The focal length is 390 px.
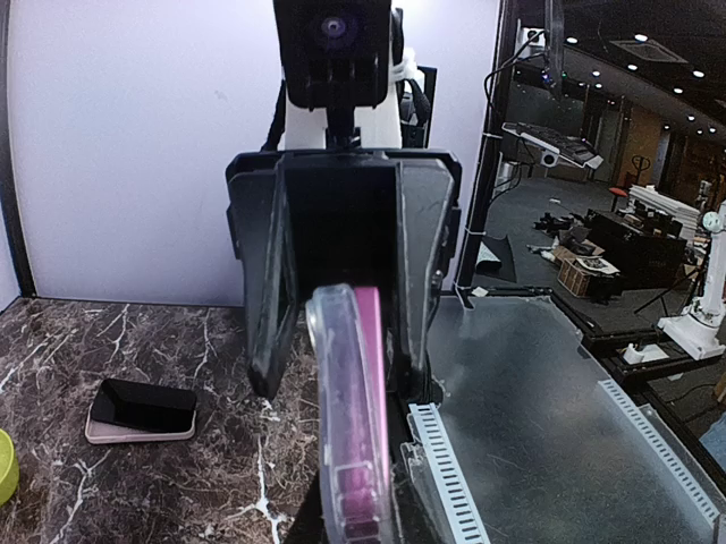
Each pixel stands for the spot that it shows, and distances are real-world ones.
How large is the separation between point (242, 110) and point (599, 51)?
5.653 metres

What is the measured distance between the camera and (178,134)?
0.636 metres

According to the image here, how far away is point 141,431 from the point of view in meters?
0.417

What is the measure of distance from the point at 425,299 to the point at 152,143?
2.310ft

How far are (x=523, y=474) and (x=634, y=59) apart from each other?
19.404 feet

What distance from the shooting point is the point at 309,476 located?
1.341 ft

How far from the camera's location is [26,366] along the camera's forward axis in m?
0.471

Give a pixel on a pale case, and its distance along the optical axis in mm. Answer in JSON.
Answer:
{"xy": [123, 434], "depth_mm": 406}

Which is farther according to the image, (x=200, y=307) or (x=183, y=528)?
(x=200, y=307)

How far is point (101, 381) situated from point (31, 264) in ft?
1.541

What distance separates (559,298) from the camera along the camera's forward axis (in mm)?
879

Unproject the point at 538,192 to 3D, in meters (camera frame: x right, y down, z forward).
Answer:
(2.727, -1.212, 5.243)

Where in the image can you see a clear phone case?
[340, 408]

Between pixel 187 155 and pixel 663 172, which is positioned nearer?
pixel 187 155

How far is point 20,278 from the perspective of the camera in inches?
26.61

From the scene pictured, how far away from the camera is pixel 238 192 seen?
13.7 cm

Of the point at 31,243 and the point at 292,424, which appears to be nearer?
the point at 292,424

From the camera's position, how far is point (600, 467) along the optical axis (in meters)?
0.423

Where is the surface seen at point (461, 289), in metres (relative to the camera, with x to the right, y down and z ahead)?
(0.237, 0.034, 0.838)
